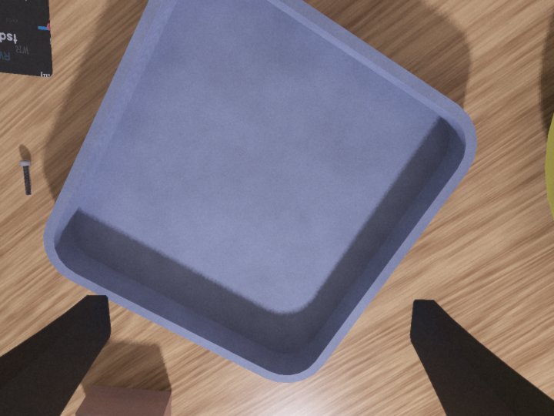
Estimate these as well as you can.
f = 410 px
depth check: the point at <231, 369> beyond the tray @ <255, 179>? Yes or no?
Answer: Yes
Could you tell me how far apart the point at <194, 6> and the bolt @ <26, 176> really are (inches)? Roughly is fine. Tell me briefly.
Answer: I'd say 5 inches.
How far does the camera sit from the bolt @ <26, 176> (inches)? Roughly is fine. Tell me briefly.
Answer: Maybe 9 inches.
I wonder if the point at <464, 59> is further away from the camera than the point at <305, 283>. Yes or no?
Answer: No
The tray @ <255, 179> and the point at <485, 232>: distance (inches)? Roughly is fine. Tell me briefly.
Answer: About 6 inches.
